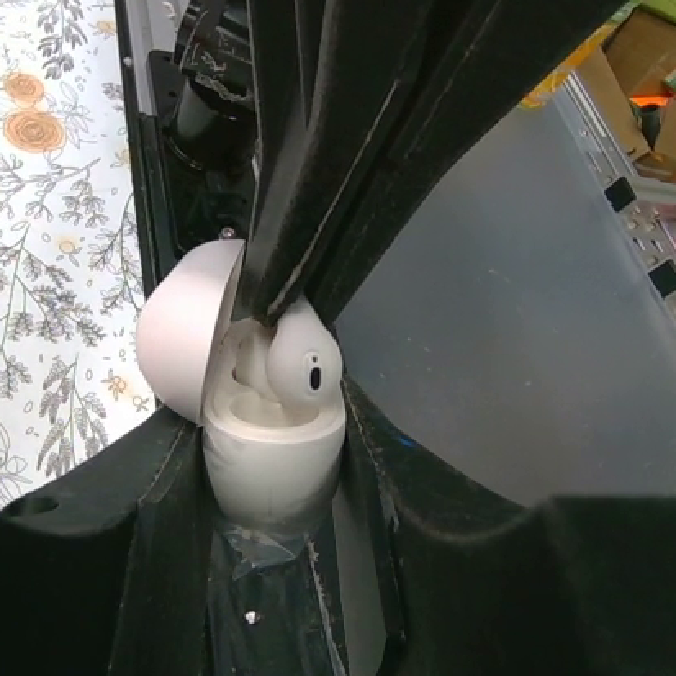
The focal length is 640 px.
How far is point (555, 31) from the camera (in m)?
0.074
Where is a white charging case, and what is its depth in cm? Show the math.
Pixel: (272, 460)
Opposite edges: (173, 266), (318, 517)
Apparent span = √((318 − 173)² + (517 − 266)²) = 290 px
True span ≈ 4.8 cm
Distance = focal length × true span ÷ apparent span = 640 × 4.8 ÷ 290 = 10.6 cm
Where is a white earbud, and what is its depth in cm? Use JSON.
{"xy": [290, 365], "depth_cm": 10.3}
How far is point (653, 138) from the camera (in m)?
1.817
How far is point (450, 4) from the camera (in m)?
0.073
